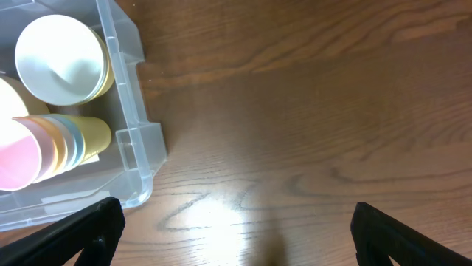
Prompt: Which way is the yellow cup @ (x=94, y=128) from the gripper, left or right?
Response: left

Prompt: Give me the in-plane correction for aiming the gripper at the white bowl @ (x=60, y=55). I need it in centimeters.
Response: left 25.0 centimetres / up 3.0 centimetres

Prompt: remaining TCP advance to the yellow cup @ (x=94, y=128)? I need it in centimeters.
Response: ~24.2 centimetres

